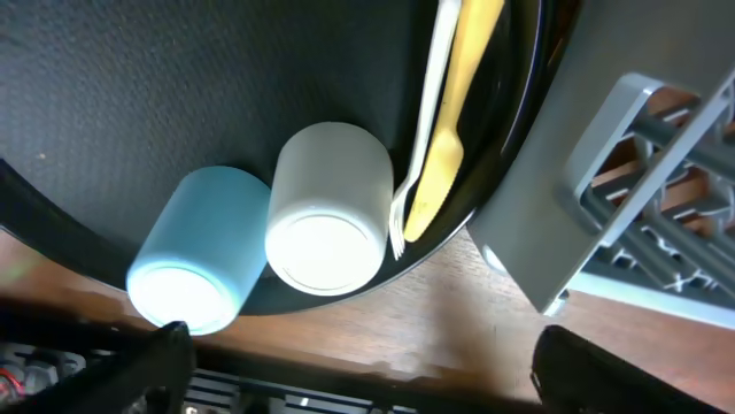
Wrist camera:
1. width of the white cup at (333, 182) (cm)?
5.7 centimetres
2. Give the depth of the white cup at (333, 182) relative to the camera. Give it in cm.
17.8 centimetres
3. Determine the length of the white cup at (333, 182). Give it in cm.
10.1 centimetres
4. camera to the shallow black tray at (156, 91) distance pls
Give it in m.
0.220 metres
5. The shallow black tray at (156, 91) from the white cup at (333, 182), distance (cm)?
12.9 centimetres
